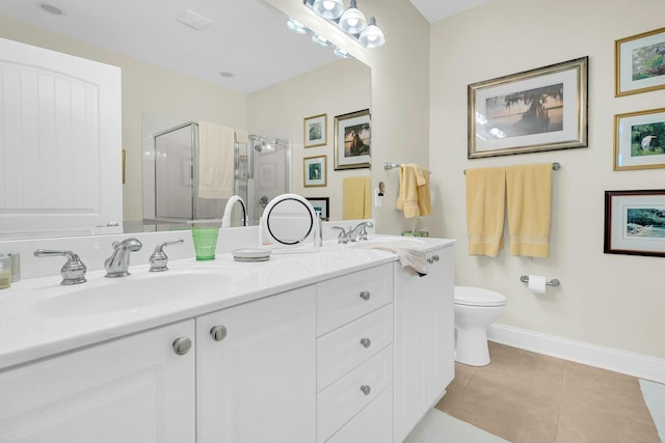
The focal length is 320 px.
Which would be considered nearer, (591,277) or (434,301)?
(434,301)

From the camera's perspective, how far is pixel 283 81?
5.12ft

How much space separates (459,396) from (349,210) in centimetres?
122

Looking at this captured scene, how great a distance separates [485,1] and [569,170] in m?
1.43

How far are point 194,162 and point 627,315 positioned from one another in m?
2.62

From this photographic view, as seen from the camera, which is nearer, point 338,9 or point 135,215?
point 135,215

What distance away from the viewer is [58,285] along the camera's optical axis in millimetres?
795

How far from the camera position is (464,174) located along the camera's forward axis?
2580 mm

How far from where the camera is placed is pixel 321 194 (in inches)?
70.7

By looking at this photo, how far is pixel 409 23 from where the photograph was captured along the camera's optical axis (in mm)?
2471

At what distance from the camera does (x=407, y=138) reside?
8.11 ft

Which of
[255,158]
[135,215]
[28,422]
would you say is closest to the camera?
[28,422]

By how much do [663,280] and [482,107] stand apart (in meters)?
1.59

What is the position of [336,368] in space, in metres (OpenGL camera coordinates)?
(0.01, -0.44, -0.96)

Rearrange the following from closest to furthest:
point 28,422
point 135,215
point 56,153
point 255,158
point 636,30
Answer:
1. point 28,422
2. point 56,153
3. point 135,215
4. point 255,158
5. point 636,30

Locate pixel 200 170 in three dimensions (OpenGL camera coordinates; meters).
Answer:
(-0.53, 0.20, -1.29)

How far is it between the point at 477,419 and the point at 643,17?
250 cm

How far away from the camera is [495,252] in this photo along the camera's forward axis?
2.38 m

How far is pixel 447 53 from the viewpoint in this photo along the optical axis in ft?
8.80

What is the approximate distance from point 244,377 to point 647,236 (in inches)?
95.8

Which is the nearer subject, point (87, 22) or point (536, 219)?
point (87, 22)

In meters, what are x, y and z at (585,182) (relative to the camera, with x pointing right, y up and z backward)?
(1.67, 0.26, -2.12)

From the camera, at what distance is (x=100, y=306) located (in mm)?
798
